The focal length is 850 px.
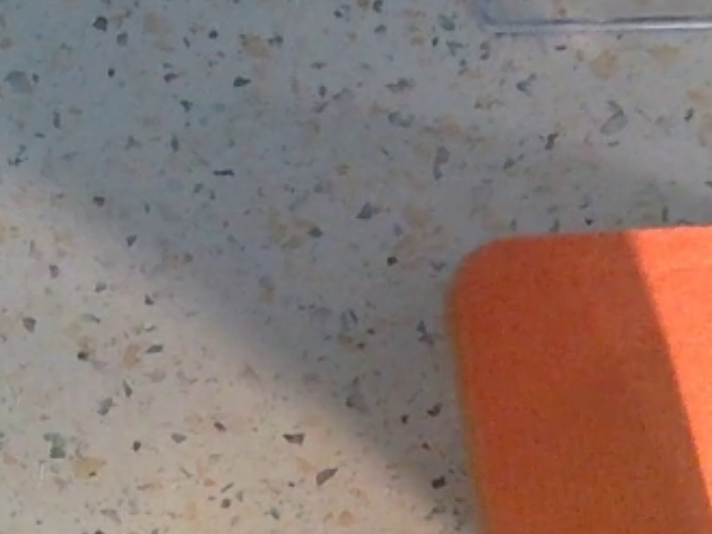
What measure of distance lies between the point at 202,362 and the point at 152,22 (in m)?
0.06

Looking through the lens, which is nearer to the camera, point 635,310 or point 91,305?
point 635,310

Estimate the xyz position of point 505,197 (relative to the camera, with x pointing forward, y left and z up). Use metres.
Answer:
(0.133, -0.023, 0.011)

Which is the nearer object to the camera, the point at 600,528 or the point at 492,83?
the point at 600,528

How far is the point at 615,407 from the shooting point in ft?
0.34

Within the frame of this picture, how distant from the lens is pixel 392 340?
13.2 cm

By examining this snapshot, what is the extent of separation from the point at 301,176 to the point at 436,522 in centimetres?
5.8

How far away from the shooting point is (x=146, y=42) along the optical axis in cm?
13.9

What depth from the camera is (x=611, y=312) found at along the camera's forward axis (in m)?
0.11

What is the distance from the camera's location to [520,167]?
133 mm

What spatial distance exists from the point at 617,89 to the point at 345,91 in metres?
0.04

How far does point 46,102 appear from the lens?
5.49 inches

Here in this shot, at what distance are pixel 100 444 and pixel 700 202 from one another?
0.10 m

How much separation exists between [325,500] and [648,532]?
5.0 cm

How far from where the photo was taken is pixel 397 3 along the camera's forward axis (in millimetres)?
137

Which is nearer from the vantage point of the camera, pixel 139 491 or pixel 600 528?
pixel 600 528

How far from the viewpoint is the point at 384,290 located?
0.437ft

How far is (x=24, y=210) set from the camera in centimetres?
13.8

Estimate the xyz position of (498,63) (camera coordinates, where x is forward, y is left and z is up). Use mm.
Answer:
(135, -22, 32)

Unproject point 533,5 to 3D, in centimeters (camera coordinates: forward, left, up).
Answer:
(13.5, -2.8, 4.1)
